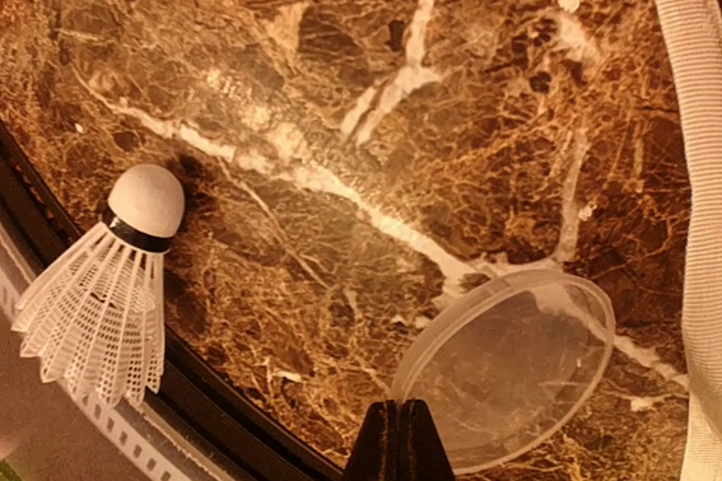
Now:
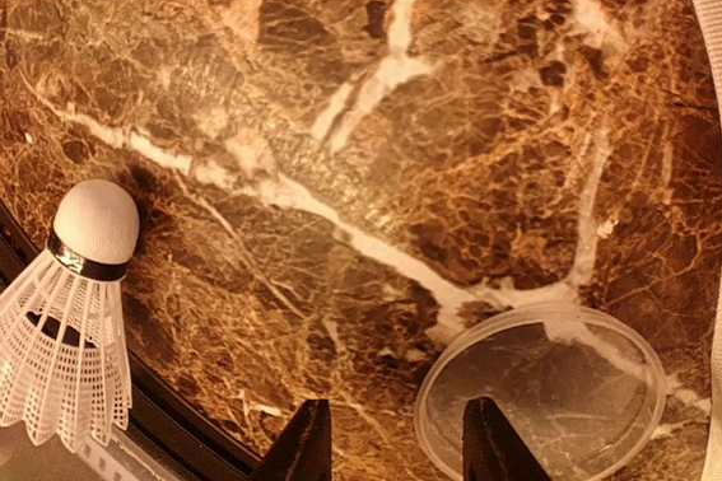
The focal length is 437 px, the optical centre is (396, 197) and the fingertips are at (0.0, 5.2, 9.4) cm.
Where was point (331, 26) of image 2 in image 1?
[359, 40]
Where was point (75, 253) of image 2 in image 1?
[128, 226]
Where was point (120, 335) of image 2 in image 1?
[160, 304]
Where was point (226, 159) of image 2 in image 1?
[266, 149]
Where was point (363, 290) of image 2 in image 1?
[380, 263]
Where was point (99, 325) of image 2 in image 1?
[144, 292]
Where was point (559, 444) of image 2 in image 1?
[550, 411]
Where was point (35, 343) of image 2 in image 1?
[84, 305]
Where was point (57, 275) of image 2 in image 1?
[109, 245]
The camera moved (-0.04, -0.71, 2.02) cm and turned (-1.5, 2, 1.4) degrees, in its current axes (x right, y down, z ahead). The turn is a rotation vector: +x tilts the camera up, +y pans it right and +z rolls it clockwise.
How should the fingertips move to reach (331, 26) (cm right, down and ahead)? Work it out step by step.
In image 1: (359, 40)
Lens distortion: small
With the camera's turn undone = (359, 40) rotated by (1.5, -2, -1.4) degrees = (339, 27)
Shift in x = 339 - 331 = 8 px, too small to triangulate
Estimated depth ≈ 9.2 cm
Right of the camera ≈ -1.4 cm
Down from the camera ≈ -3.8 cm
From the fingertips = (right, down, depth) - fingertips = (-1.4, -3.8, 9.2) - (0.0, 5.2, 9.4) = (-1.4, -9.0, -0.2) cm
Between the fingers? no
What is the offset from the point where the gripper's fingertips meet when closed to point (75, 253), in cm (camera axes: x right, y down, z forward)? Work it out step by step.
In image 1: (128, 226)
Lens distortion: too large to triangulate
Estimated depth ≈ 9.5 cm
Right of the camera ≈ -8.6 cm
Down from the camera ≈ 1.5 cm
From the fingertips = (right, down, depth) - fingertips = (-8.6, 1.5, 9.5) - (0.0, 5.2, 9.4) = (-8.6, -3.7, 0.1) cm
Between the fingers? no
